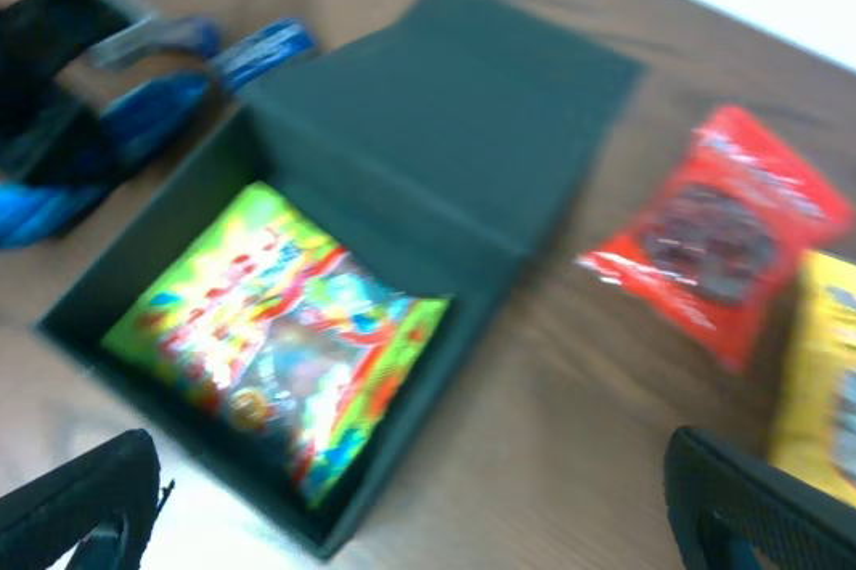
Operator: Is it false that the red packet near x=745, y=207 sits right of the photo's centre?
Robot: No.
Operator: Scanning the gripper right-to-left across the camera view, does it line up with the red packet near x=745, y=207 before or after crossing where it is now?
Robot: Before.
